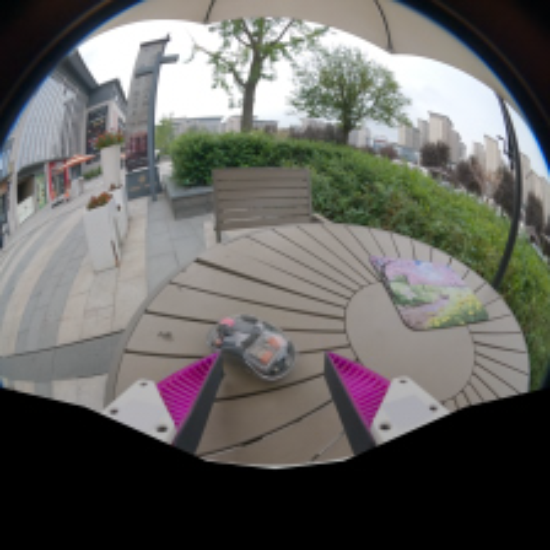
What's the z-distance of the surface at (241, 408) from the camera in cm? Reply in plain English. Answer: 17.1 cm, roughly.
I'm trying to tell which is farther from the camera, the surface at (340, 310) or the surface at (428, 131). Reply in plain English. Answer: The surface at (428, 131) lies farther out.
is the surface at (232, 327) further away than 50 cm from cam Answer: nope
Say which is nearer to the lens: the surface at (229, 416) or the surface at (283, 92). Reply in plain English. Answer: Should be the surface at (229, 416).
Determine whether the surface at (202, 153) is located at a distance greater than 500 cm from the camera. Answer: nope
